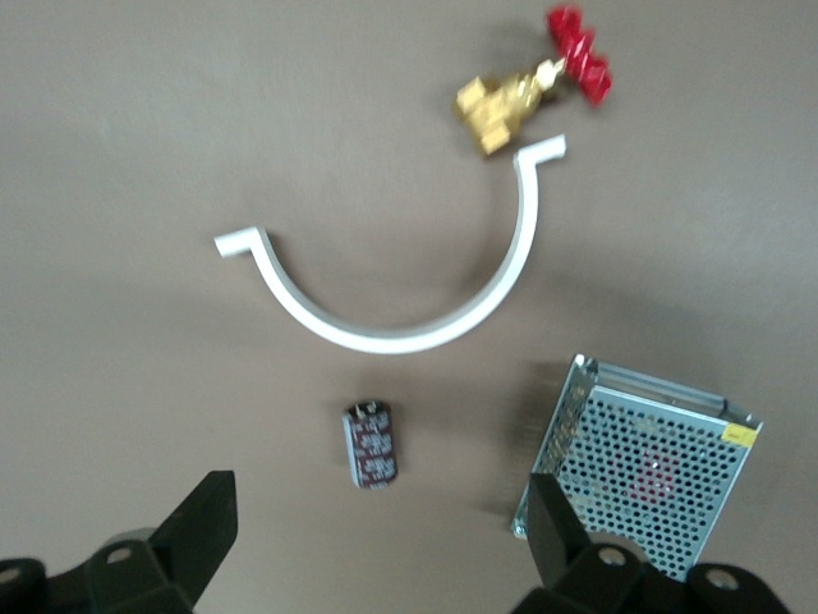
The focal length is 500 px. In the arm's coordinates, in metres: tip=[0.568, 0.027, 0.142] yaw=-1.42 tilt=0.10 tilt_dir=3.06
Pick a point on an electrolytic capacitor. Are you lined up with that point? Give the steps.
Electrolytic capacitor: pixel (367, 421)
Spot straight below the gripper: (402, 365)
Gap right in the picture ≈ -0.020 m
Gap up in the picture ≈ -0.027 m
Picture right, in the arm's axes = (cos(yaw), sin(yaw)) = (cos(-1.42), sin(-1.42)) = (0.150, -0.989)
Picture up, in the arm's axes = (-sin(yaw), cos(yaw)) = (0.989, 0.150)
Move = gap right × picture right + gap up × picture up = -0.020 × (0.150, -0.989) + (-0.027) × (0.989, 0.150) = (-0.030, 0.016) m
New position = tip + move = (0.568, 0.027) + (-0.030, 0.016) = (0.538, 0.043) m
Distance to move = √((-0.030)² + 0.016²) = 0.034 m
Lined up (within 0.02 m)? 0.034 ≥ 0.02, so no
